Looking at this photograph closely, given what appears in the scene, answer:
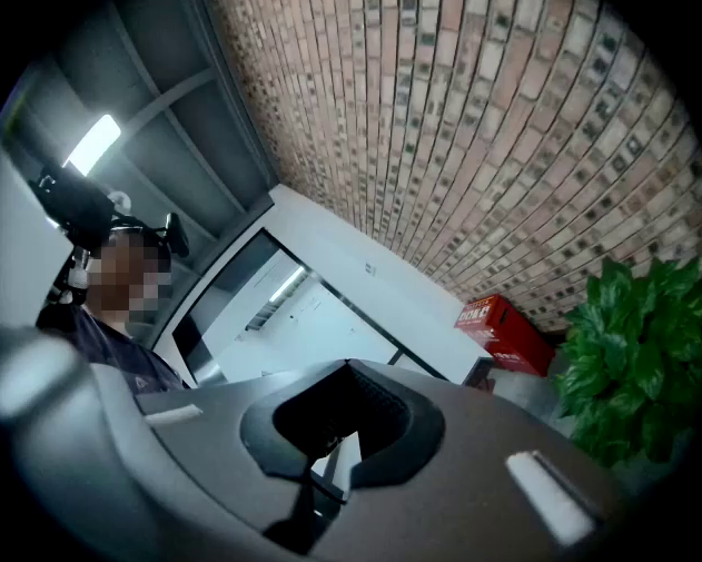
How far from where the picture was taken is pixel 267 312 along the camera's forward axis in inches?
159.89

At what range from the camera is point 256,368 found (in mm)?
2761

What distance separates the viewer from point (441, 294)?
1.179 metres

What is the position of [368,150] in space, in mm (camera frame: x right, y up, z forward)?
(87, 623, 682)

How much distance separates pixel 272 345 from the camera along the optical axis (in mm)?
3715

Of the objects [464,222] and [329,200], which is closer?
[464,222]

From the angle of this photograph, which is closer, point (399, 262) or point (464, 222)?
point (464, 222)

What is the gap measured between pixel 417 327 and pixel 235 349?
3264 mm

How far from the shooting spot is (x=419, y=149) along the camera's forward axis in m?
0.524

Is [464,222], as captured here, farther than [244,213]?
No

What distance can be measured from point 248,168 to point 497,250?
216.8 centimetres

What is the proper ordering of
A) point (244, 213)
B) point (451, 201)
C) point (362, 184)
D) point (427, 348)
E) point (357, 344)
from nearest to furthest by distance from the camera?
point (451, 201), point (362, 184), point (427, 348), point (244, 213), point (357, 344)

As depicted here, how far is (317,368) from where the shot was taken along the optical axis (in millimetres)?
94

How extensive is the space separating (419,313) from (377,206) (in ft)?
2.901

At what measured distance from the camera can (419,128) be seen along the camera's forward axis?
0.451 metres

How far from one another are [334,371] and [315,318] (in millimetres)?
3990

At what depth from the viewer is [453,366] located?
3.771 feet

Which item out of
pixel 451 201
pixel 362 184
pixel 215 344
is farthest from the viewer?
pixel 215 344

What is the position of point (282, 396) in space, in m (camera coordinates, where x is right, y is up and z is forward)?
(-0.029, -0.050, 0.061)

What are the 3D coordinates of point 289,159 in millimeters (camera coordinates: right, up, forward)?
(-517, 1026, 1189)

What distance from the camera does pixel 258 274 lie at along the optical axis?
2.166m

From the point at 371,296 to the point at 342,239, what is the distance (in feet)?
1.824

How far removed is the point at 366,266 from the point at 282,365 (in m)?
3.472
